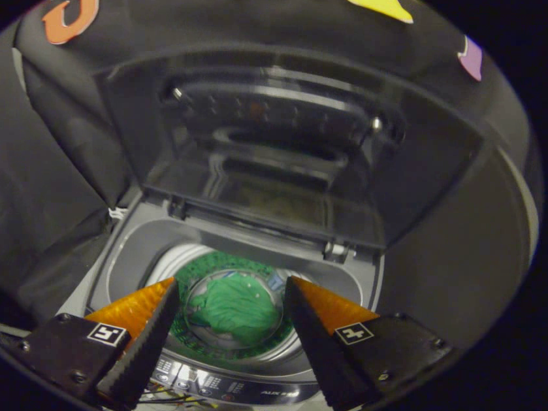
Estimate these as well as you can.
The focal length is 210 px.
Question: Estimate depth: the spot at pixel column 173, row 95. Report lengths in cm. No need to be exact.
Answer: 13 cm.

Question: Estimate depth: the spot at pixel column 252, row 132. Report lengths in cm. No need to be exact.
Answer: 16 cm.

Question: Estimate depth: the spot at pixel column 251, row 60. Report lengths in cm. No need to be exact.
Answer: 11 cm.

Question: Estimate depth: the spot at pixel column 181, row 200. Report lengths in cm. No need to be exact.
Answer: 26 cm.

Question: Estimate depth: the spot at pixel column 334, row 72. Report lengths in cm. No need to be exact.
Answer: 11 cm.

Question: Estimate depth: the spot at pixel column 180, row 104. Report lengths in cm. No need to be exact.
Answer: 14 cm.

